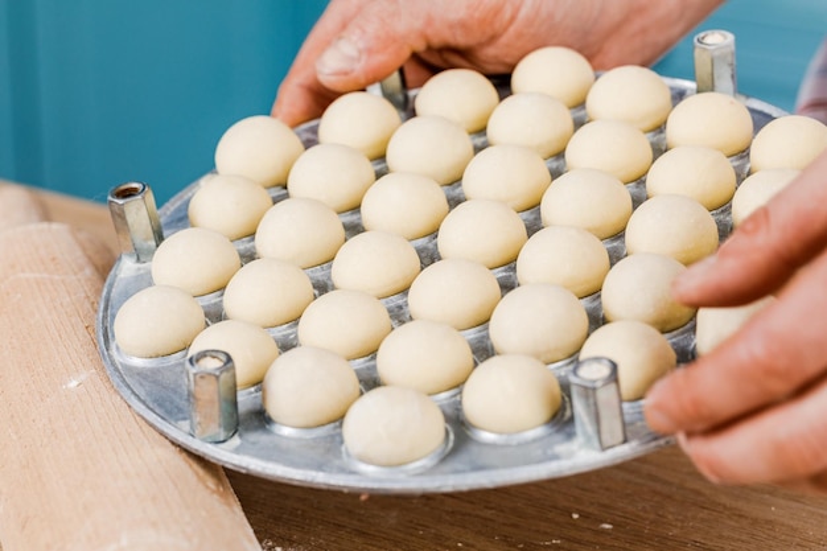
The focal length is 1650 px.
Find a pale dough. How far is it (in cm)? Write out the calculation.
Pixel: (539, 323)
Edges: (489, 323), (588, 323)
Size in the image = 588 - 489 = 99 px
Actual size: about 3.1 cm
Distance from the camera = focal length * actual size / size in the image = 1650 * 3.1 / 99 = 51.7 cm
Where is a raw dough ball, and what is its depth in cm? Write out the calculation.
Pixel: (393, 427)
Edges: (342, 431), (444, 422)
Size in the image = sqrt((444 - 342)^2 + (431 - 422)^2) = 102 px
Actual size: about 2.9 cm
Distance from the camera = focal length * actual size / size in the image = 1650 * 2.9 / 102 = 46.9 cm
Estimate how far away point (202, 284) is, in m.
0.566
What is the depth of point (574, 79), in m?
0.658
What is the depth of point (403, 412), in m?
0.477
